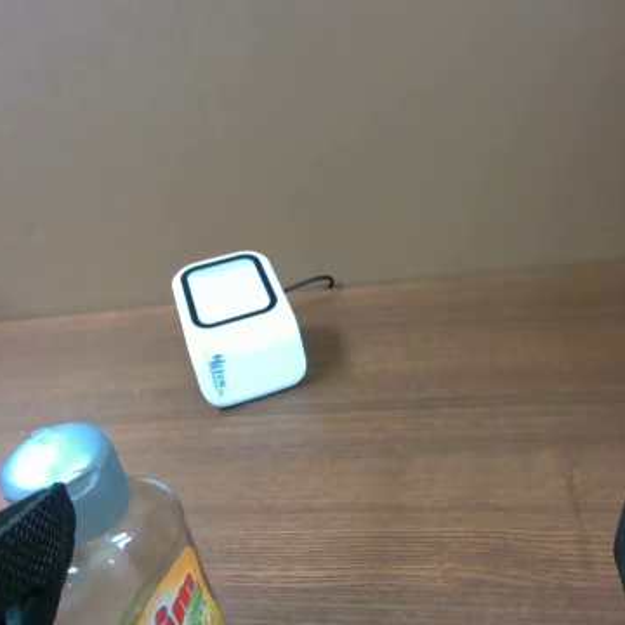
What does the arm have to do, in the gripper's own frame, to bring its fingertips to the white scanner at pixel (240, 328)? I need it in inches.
Left 3.4in, then down 5.1in, then forward 13.1in
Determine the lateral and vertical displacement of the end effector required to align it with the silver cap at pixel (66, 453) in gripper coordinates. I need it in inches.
Left 3.1in, then down 1.3in
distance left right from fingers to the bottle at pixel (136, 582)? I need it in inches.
Left 2.5in
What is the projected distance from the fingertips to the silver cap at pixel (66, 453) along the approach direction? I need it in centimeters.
Approximately 5.6cm
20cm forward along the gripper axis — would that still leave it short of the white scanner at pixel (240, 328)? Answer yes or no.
Yes
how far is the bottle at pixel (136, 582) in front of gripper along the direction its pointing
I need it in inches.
Approximately 1.9in
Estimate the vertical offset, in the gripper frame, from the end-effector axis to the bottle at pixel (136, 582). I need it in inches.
Down 2.9in
